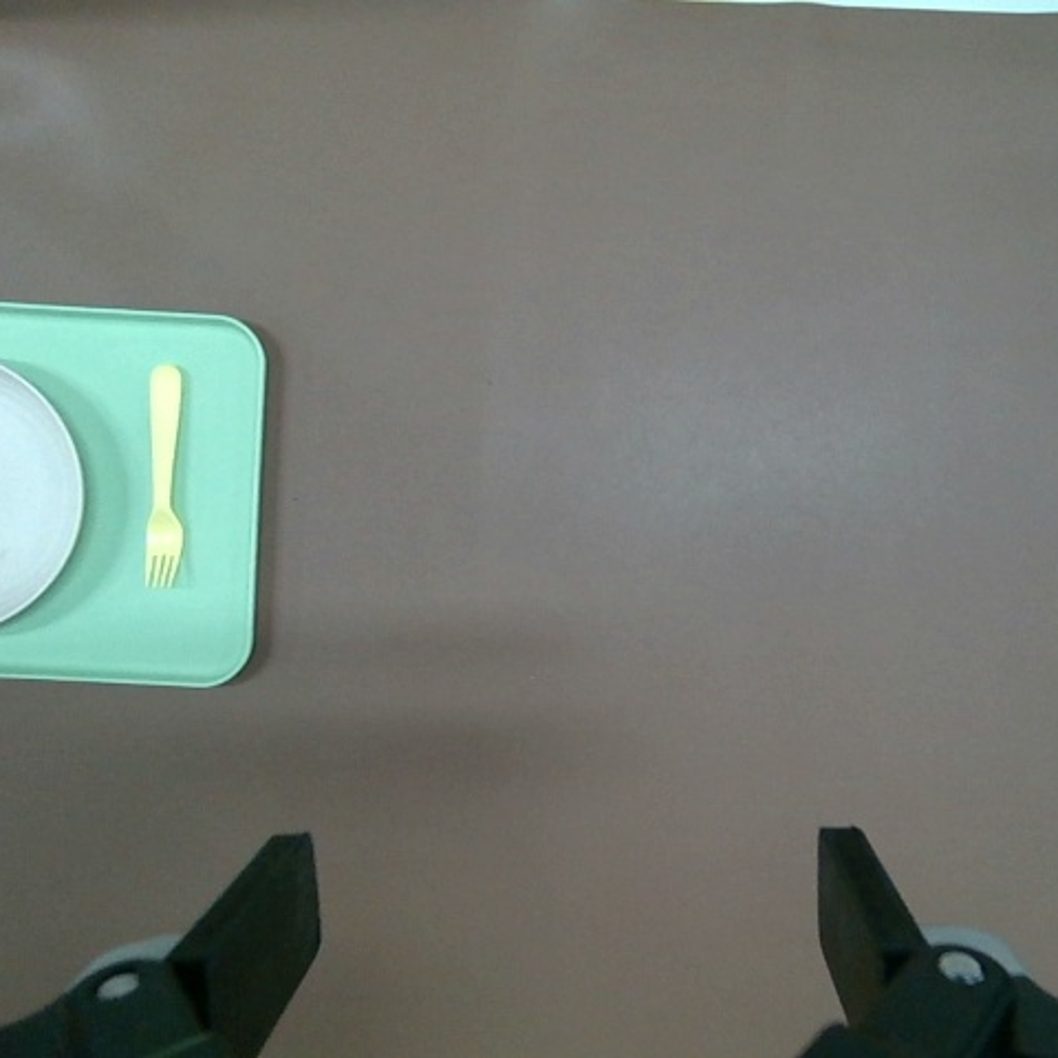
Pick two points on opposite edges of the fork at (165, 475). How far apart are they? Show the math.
Physical size ≈ 16.0 cm
Edge pixels: (165, 364), (165, 587)
Apparent size = 587 − 364 = 223 px
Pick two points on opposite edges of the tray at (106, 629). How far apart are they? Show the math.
Physical size ≈ 26.6 cm
Edge pixels: (75, 679), (91, 309)
Apparent size = √((91 − 75)² + (679 − 309)²) = 370 px
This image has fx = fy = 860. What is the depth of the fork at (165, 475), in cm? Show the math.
Distance = focal length × physical size / apparent size = 860 × 16.0 / 223 = 61.7 cm
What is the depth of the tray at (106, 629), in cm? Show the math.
Distance = focal length × physical size / apparent size = 860 × 26.6 / 370 = 61.8 cm
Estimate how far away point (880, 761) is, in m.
0.632
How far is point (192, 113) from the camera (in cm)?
60.9
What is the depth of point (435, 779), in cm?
62.3
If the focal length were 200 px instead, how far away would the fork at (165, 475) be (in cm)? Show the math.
Distance = focal length × physical size / apparent size = 200 × 16.0 / 223 = 14.3 cm
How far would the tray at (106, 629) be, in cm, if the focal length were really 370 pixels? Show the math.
Distance = focal length × physical size / apparent size = 370 × 26.6 / 370 = 26.6 cm
